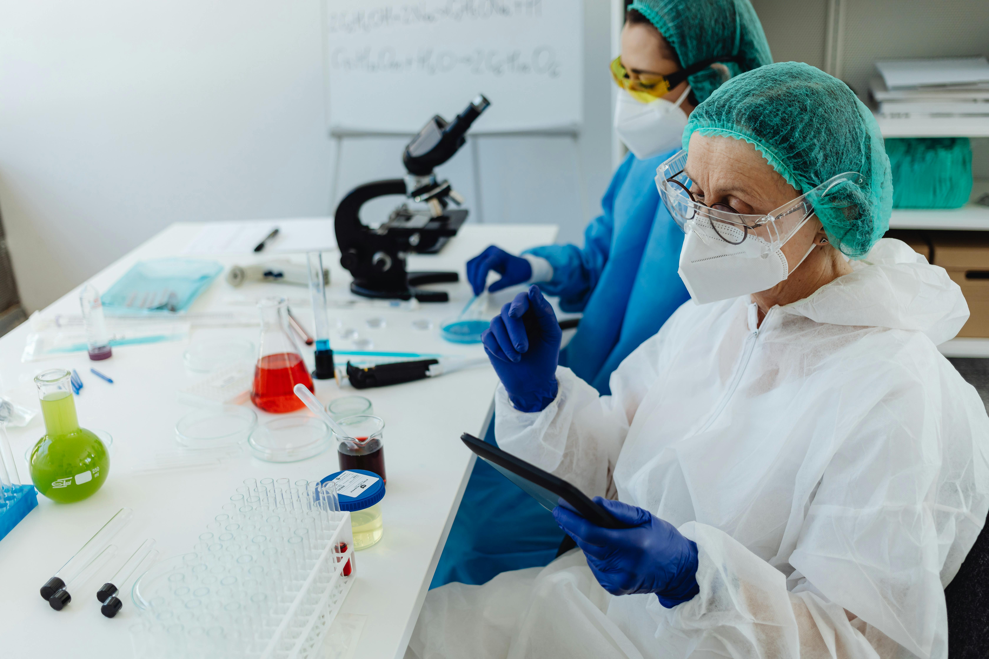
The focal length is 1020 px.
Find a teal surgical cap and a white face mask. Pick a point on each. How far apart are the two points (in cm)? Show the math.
Teal surgical cap: pixel (808, 143), depth ≈ 102.2 cm
White face mask: pixel (732, 266), depth ≈ 110.1 cm
Gap in the image plane ≈ 13.1 cm
Depth gap = 110.1 - 102.2 = 7.9 cm
Straight-line distance = √(gap in the image plane² + depth gap²) = √(13.1² + 7.9²) = 15.3 cm
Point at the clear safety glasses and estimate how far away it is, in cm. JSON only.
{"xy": [747, 223], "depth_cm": 107.8}
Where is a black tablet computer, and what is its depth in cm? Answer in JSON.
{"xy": [541, 484], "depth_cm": 94.5}
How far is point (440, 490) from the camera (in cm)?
114.1
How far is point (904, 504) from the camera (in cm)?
94.8
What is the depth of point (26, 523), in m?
1.074
